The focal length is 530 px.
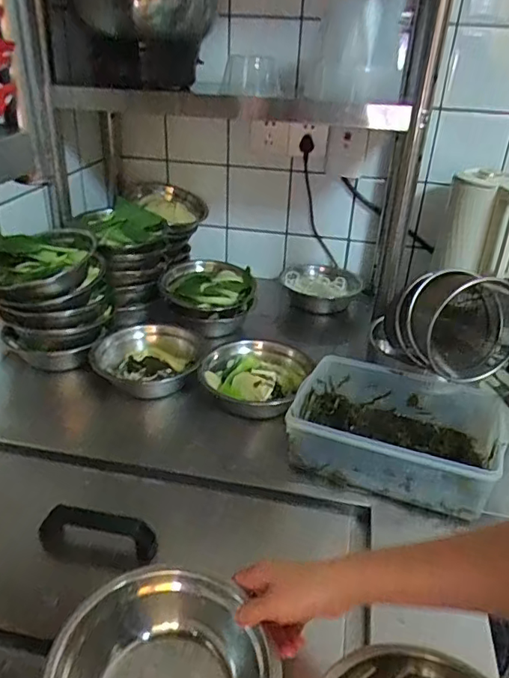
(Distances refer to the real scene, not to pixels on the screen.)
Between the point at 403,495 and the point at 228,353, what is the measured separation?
1.244 ft

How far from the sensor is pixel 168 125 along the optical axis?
3.678 ft

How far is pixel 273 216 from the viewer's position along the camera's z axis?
1268 millimetres

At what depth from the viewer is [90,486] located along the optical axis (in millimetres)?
700

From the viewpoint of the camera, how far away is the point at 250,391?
0.850m

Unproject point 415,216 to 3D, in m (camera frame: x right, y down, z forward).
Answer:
(0.334, -0.254, 1.101)

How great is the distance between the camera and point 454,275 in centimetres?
80.2

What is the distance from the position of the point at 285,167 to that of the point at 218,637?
0.975 m

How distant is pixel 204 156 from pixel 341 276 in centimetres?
41.2

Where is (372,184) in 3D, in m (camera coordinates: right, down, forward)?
(0.257, -0.337, 1.154)

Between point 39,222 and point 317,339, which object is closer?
point 39,222

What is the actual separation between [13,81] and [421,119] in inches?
24.03

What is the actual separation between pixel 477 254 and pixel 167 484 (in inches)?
34.20

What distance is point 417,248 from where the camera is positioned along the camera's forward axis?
47.18 inches

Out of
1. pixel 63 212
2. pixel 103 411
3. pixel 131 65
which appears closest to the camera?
pixel 103 411

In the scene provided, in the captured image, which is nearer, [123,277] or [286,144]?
[123,277]

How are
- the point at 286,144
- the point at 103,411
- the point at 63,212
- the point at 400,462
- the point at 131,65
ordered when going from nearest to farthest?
the point at 400,462 < the point at 103,411 < the point at 131,65 < the point at 63,212 < the point at 286,144

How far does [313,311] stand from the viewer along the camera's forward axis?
1.158 metres

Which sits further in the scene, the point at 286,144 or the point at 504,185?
the point at 286,144

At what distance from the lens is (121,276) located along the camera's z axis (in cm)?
99.9

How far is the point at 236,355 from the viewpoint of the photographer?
929mm

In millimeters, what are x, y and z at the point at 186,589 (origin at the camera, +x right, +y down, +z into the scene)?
(-67, 245, 518)

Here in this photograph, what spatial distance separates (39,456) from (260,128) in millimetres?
765
